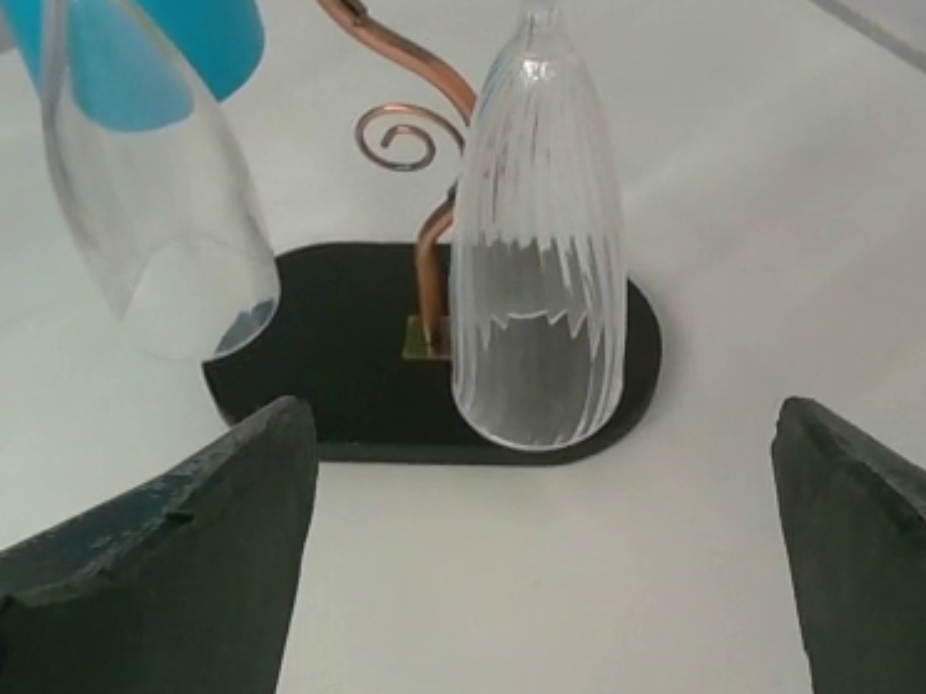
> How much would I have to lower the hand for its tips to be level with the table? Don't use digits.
Twenty-seven centimetres
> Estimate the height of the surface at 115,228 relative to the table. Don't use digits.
Nineteen centimetres
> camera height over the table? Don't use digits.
Forty centimetres
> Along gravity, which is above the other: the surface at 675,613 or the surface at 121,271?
The surface at 121,271
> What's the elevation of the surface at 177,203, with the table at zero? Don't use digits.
Nineteen centimetres
